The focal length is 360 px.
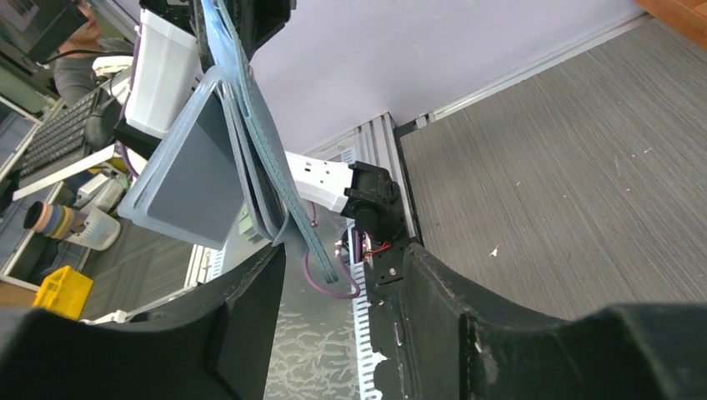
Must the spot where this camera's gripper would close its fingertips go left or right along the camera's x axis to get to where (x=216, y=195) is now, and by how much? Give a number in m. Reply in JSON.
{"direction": "left", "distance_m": 0.049}

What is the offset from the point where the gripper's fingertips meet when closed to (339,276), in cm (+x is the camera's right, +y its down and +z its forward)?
(-1.4, 11.0, 49.5)

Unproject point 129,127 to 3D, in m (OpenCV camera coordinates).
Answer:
(-0.262, -0.092, 0.427)

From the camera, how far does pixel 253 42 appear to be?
0.196 m

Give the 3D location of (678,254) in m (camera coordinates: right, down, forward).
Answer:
(0.375, 0.057, 0.407)

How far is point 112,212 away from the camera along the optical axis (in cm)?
338.2

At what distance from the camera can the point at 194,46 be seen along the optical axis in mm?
339

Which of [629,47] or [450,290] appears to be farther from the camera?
[629,47]

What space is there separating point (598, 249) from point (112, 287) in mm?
3212

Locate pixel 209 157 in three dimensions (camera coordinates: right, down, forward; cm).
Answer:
(-5.4, -1.8, 13.8)

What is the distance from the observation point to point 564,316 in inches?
17.04

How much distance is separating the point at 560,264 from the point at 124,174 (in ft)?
13.729

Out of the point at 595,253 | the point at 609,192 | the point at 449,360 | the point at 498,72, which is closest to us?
the point at 449,360

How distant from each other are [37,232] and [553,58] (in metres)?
3.999

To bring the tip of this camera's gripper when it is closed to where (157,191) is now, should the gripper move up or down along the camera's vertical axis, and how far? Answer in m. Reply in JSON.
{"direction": "up", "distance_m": 0.023}

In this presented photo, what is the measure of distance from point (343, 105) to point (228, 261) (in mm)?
444

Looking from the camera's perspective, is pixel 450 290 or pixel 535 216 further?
pixel 535 216

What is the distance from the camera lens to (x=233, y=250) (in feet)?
2.769

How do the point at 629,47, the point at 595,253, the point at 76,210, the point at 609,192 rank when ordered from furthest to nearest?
the point at 76,210 > the point at 629,47 > the point at 609,192 > the point at 595,253

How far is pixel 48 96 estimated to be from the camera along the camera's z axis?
3795mm

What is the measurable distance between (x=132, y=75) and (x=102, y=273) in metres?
3.265

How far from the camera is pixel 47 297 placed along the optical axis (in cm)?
275.8

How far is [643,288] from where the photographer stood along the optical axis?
0.407 m

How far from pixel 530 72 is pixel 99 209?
12.099 ft

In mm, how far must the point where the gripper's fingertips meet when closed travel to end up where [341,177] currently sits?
381

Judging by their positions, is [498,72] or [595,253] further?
[498,72]

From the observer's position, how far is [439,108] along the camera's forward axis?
79.5 centimetres
